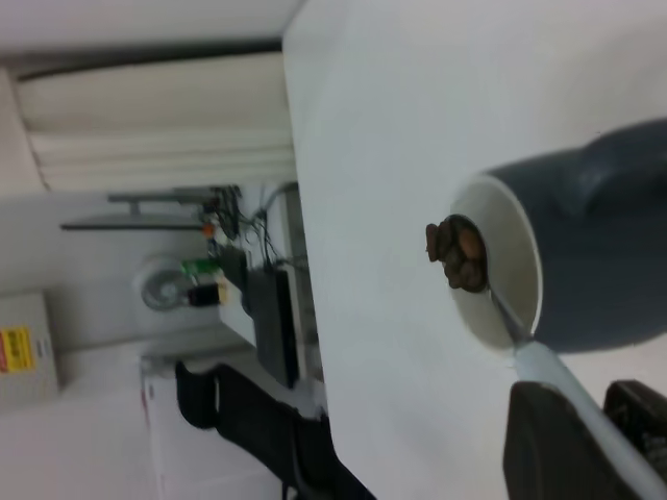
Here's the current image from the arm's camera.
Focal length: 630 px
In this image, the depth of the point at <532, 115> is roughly 14.5 inches.
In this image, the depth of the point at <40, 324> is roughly 102.1 inches.
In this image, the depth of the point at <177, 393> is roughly 97.5 inches.
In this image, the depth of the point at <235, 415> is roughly 91.5 inches.
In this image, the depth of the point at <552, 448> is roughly 3.8 inches.
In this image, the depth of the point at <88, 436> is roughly 107.5 inches.
